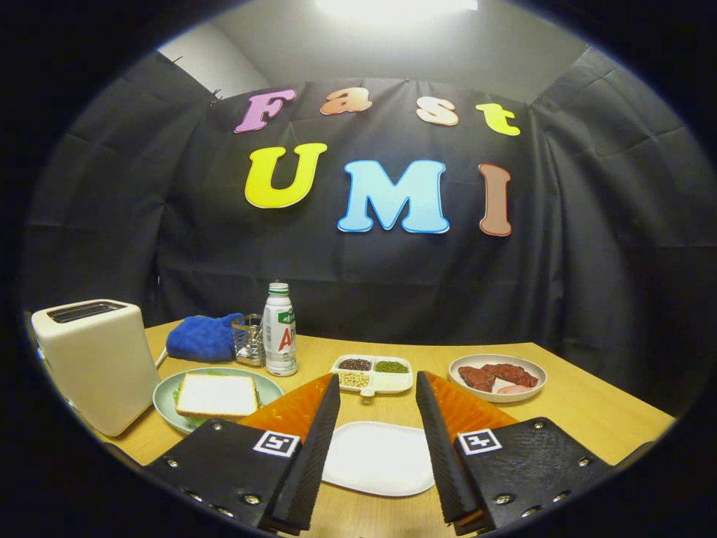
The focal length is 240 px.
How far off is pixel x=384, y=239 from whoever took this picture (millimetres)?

786

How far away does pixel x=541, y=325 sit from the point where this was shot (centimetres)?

70.1

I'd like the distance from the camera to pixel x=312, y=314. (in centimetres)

79.4

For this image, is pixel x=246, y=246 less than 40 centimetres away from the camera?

no

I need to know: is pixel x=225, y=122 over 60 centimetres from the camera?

yes

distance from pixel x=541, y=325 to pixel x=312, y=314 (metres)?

0.839

